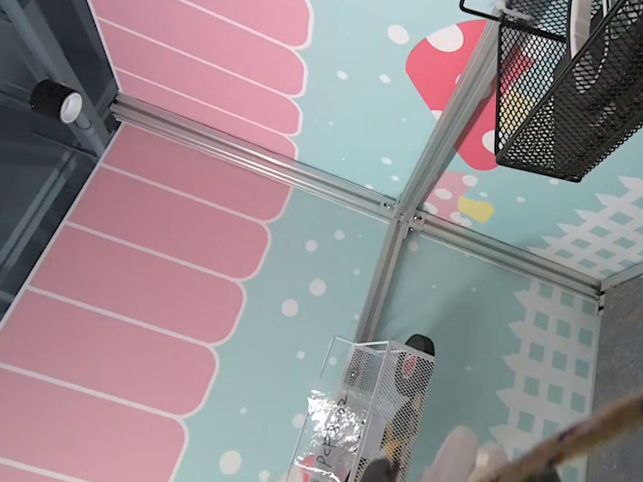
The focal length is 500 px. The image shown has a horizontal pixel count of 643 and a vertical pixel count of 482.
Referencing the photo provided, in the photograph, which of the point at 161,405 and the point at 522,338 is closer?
the point at 161,405

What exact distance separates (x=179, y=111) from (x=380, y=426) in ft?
2.02

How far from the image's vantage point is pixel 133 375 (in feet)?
2.87

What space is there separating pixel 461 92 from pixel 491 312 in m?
0.50

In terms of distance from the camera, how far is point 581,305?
949 millimetres

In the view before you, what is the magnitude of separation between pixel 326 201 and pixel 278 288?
6.87 inches

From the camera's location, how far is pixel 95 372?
2.860ft

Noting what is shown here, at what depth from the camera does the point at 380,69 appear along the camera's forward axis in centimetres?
66.5

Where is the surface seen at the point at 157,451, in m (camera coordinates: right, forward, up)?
(-0.223, 0.841, -0.285)

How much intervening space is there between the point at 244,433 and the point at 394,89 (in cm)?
54.2

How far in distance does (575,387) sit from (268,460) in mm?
563

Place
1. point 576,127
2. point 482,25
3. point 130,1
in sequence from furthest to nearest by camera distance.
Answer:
1. point 130,1
2. point 482,25
3. point 576,127

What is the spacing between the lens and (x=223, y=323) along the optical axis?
90.0 centimetres

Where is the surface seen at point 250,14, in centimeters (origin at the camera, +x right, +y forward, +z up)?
(-8.3, 68.2, 27.5)

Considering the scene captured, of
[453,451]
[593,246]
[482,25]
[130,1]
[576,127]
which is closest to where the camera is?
[453,451]

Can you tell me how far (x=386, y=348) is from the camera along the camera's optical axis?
81.9cm

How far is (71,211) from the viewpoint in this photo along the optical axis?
94.6cm

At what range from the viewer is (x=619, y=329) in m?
0.80

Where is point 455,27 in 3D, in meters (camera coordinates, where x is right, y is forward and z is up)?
(0.155, 0.552, 0.231)

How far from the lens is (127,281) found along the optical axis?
36.02 inches

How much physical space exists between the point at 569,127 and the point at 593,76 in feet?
0.15

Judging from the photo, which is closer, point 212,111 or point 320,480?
point 320,480
